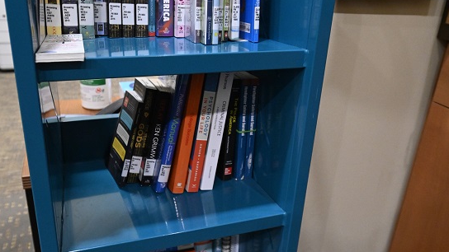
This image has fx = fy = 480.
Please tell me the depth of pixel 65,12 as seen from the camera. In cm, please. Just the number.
78.9

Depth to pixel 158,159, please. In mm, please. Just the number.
961

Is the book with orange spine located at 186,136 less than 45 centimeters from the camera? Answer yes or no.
no

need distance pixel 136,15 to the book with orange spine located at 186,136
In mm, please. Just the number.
251

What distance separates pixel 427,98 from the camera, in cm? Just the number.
122.3

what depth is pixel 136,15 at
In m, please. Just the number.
0.838

